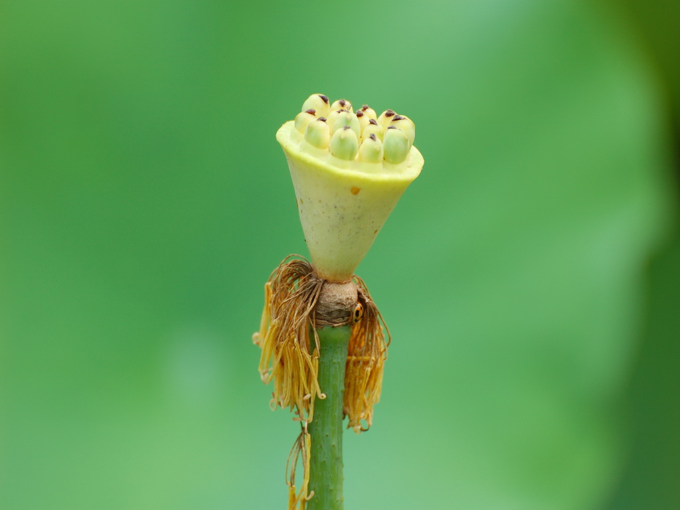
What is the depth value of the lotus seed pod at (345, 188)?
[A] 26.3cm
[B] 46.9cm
A
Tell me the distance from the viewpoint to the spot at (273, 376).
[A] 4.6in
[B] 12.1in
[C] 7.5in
B
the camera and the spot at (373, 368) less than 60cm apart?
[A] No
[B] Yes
B
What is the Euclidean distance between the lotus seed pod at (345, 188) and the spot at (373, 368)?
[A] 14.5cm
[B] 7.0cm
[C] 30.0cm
B
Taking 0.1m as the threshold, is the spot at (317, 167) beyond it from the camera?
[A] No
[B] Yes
B
